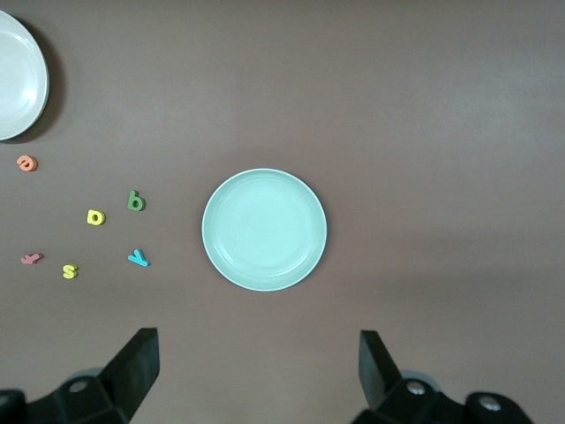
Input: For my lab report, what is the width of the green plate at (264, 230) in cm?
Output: 19.9 cm
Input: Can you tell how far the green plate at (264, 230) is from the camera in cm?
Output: 56.3 cm
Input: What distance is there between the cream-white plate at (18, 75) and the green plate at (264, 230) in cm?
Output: 46.0 cm
